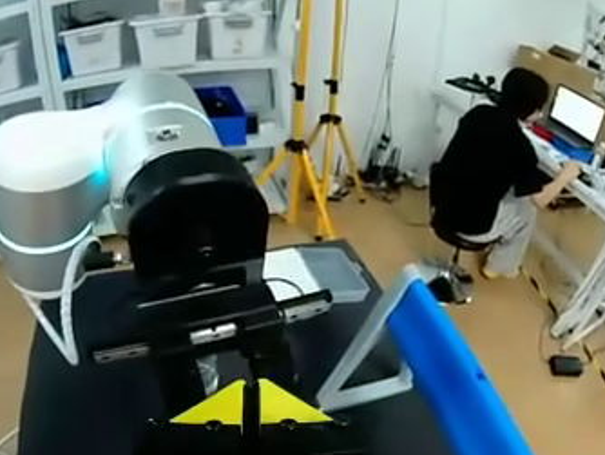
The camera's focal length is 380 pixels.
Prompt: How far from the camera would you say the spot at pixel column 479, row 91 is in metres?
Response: 2.06

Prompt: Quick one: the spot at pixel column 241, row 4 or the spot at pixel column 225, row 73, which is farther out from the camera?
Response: spot at pixel column 225, row 73

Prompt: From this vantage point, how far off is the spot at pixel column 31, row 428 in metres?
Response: 0.42

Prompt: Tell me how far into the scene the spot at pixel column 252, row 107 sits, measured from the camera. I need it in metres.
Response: 2.31

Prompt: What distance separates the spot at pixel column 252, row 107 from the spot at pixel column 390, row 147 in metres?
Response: 1.07

